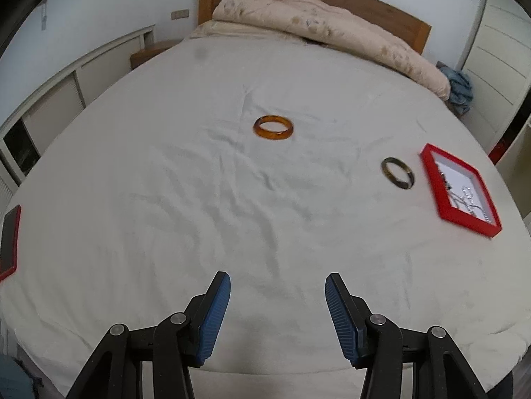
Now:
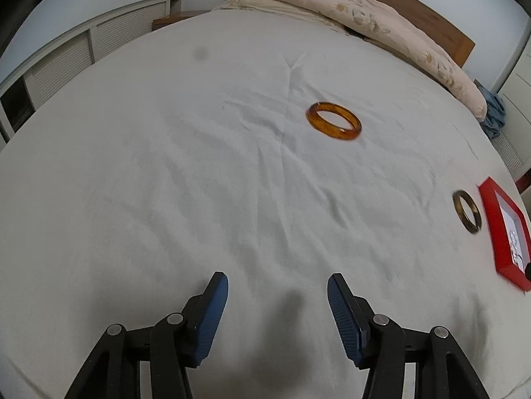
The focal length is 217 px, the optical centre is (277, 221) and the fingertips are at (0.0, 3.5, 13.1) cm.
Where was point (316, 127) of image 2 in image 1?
[259, 134]
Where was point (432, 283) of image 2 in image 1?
[350, 223]
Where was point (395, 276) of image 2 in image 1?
[313, 217]
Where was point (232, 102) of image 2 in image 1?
[201, 128]
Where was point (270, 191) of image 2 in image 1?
[226, 178]
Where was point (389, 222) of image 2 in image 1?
[309, 186]
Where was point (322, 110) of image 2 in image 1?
[265, 122]
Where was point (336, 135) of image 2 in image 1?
[273, 137]
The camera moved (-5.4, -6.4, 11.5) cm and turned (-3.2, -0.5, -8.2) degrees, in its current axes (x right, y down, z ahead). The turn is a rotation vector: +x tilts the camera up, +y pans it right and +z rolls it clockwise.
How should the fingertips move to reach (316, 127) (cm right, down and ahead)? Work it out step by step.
Same point in image 1: (259, 134)
Lens distortion: too large to triangulate
Depth ≈ 24.6 cm
Right of the camera ≈ 4.8 cm
Down from the camera ≈ -11.6 cm
From the fingertips = (right, down, depth) - fingertips = (4.8, -11.6, 24.6) - (0.0, 3.5, 13.1) = (4.8, -15.1, 11.5) cm
Between the fingers? no
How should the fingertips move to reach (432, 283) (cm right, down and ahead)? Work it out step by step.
Same point in image 1: (350, 223)
Lens distortion: too large to triangulate
Depth ≈ 17.6 cm
Right of the camera ≈ 16.0 cm
Down from the camera ≈ 6.4 cm
From the fingertips = (right, down, depth) - fingertips = (16.0, 6.4, 17.6) - (0.0, 3.5, 13.1) = (16.0, 2.9, 4.5) cm
Between the fingers? no
